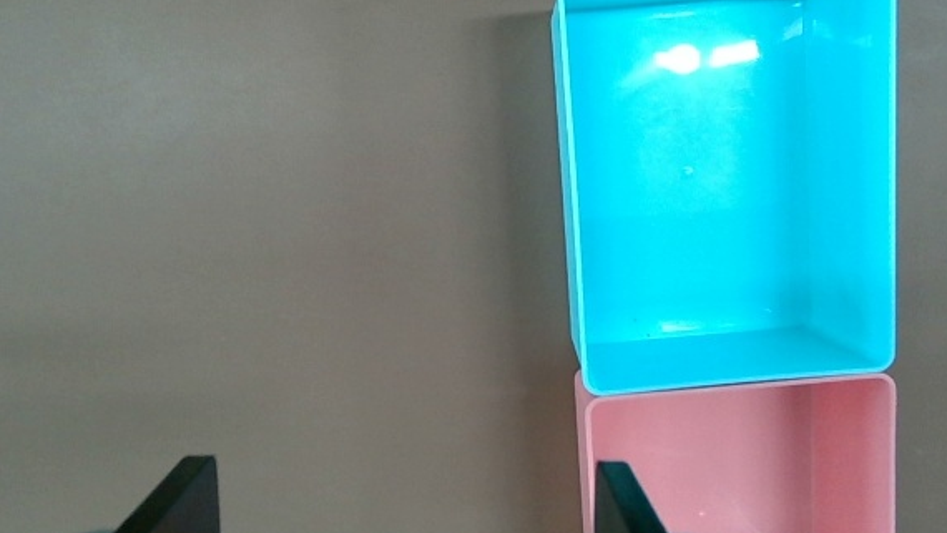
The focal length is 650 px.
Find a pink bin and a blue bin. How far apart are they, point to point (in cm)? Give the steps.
Pink bin: at (770, 470), depth ≈ 59.6 cm
Blue bin: at (725, 77), depth ≈ 56.1 cm
Difference across the image ≈ 36.3 cm
Depth difference = 59.6 - 56.1 = 3.5 cm
Straight-line distance = √(difference across the image² + depth difference²) = √(36.3² + 3.5²) = 36.5 cm
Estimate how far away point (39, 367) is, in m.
0.59
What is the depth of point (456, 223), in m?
0.57
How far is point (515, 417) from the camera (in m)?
0.60
